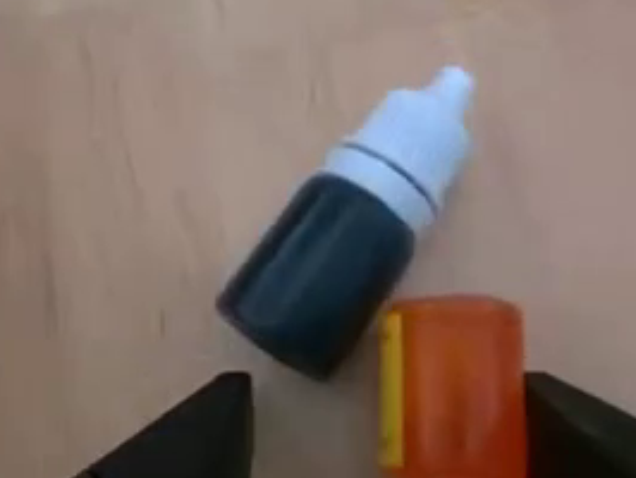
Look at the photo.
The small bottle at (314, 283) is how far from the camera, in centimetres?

9.7 cm

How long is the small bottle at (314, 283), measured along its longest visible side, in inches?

1.9 in

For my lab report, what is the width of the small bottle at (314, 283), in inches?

0.6 in

